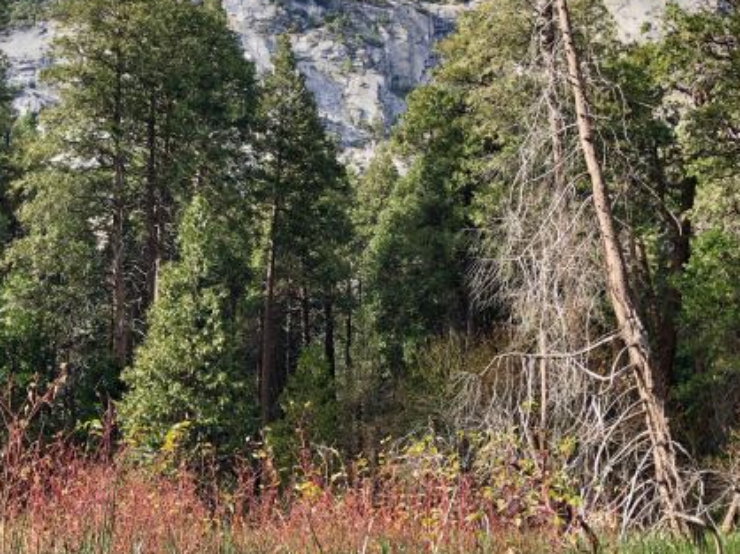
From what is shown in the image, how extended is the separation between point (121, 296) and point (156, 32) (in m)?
7.55

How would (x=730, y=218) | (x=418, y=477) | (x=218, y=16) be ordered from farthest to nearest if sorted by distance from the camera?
1. (x=218, y=16)
2. (x=730, y=218)
3. (x=418, y=477)

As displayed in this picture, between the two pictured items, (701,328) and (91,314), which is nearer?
(701,328)

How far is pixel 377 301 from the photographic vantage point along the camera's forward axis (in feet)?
88.8

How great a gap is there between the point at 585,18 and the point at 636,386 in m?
9.41

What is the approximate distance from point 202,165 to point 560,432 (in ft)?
54.5

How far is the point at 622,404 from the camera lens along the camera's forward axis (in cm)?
1086

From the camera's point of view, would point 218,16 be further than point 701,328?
Yes

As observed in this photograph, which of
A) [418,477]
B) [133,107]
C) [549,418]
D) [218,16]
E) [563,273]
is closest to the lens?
[418,477]

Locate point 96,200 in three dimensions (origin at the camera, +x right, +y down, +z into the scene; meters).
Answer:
(-7.63, -2.12, 20.19)

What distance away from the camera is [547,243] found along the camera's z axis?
6955 mm

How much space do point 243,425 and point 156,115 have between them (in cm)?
957

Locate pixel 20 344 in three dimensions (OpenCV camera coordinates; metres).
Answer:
(-11.07, 2.12, 23.11)

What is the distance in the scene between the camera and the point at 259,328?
33699 millimetres

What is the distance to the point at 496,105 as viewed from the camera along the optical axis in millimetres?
13586

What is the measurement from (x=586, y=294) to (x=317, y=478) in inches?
117

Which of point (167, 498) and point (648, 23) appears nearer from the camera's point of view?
point (167, 498)

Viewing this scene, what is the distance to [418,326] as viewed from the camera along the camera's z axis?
26098 millimetres

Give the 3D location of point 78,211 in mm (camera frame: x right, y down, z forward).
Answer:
(-7855, -1766, 19515)

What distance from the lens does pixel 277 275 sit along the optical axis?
2813 cm

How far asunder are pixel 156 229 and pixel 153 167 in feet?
6.22

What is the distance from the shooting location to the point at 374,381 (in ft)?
84.8

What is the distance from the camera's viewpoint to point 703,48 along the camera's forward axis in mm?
15342
